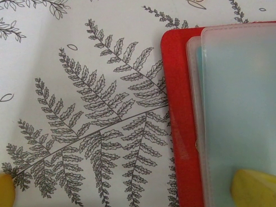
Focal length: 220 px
Quick one: fingertip distance to the card holder at (180, 135)?
0.033 m
